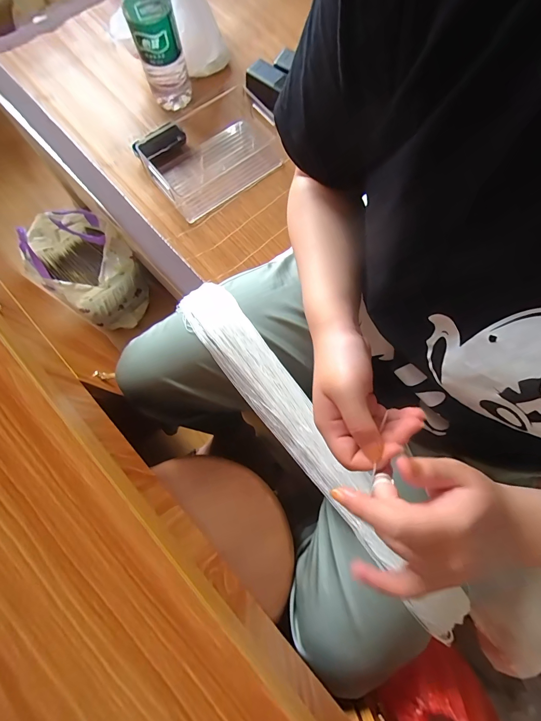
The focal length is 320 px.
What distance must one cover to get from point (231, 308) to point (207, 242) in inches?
10.68

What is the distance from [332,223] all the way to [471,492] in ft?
0.86

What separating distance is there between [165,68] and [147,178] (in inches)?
8.51

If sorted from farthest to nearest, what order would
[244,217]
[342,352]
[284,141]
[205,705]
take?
1. [244,217]
2. [284,141]
3. [342,352]
4. [205,705]

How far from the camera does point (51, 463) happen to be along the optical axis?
19.7cm

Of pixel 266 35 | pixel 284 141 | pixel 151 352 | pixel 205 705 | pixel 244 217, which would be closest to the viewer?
pixel 205 705

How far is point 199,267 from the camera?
60.9cm

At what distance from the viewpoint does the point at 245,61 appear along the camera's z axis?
0.79 metres

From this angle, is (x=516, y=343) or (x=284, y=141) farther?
(x=284, y=141)

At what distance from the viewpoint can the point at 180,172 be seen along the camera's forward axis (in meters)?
0.71

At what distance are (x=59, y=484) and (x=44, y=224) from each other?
0.91 m

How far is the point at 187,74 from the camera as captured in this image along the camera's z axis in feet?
2.26

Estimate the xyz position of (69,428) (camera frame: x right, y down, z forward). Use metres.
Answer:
(-0.131, 0.045, 0.210)

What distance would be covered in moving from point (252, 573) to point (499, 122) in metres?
0.50

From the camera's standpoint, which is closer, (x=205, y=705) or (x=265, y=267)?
(x=205, y=705)

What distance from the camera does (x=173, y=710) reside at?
0.17 meters

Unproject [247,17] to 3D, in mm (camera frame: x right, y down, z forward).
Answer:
(-57, -858, 804)

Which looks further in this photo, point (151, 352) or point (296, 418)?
point (151, 352)

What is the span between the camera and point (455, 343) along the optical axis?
0.26 meters

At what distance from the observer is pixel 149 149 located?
25.46 inches

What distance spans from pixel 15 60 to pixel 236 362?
34.93 inches

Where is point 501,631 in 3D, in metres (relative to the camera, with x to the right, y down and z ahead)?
(0.304, 0.358, 0.423)

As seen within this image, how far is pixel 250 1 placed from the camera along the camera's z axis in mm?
810
